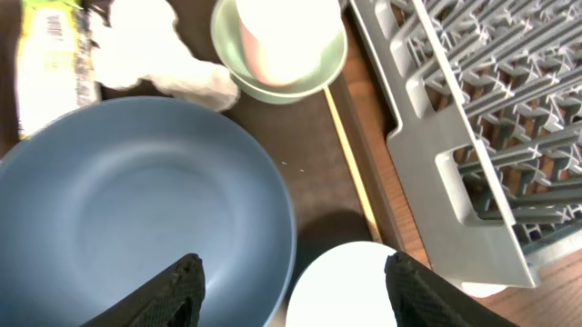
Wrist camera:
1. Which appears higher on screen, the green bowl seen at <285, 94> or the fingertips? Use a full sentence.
In the photo, the green bowl seen at <285, 94> appears higher than the fingertips.
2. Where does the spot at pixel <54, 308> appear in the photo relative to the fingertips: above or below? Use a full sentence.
The spot at pixel <54, 308> appears below the fingertips in the photo.
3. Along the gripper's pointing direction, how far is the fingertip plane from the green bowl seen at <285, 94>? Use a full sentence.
Depth-wise, along the approach, the green bowl seen at <285, 94> lies in front of the fingers by 18.2 centimetres.
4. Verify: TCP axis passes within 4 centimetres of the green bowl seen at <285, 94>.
yes
